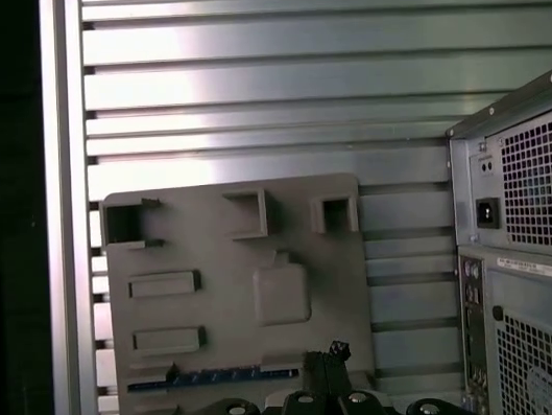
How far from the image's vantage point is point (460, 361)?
0.351 metres

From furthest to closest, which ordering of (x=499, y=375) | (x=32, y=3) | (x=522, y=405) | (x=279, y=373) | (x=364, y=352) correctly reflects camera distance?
(x=32, y=3), (x=364, y=352), (x=279, y=373), (x=499, y=375), (x=522, y=405)

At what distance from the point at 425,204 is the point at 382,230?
0.044 meters

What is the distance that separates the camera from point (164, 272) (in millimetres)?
355

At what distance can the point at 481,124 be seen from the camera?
29.3cm

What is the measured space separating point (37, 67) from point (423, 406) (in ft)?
4.522

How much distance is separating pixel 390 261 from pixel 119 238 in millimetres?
227

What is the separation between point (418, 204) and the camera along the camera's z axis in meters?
0.357

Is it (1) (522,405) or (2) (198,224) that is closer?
(1) (522,405)

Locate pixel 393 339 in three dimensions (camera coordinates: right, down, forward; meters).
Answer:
(0.103, 0.115, 0.355)

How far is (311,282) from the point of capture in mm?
352

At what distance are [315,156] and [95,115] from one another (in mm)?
198

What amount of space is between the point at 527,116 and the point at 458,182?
0.100 meters

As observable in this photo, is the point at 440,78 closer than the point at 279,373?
No

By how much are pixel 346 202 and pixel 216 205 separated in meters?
0.111

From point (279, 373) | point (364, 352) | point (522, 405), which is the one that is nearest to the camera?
point (522, 405)

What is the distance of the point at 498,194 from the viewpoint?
0.978ft

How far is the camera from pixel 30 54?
1.198 m

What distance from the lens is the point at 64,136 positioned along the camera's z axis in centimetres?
37.2

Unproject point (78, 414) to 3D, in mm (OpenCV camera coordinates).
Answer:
(-171, 180, 365)

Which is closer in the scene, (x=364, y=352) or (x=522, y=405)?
(x=522, y=405)

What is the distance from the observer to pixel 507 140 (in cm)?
28.4

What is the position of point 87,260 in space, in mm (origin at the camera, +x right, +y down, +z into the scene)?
(-163, 46, 365)
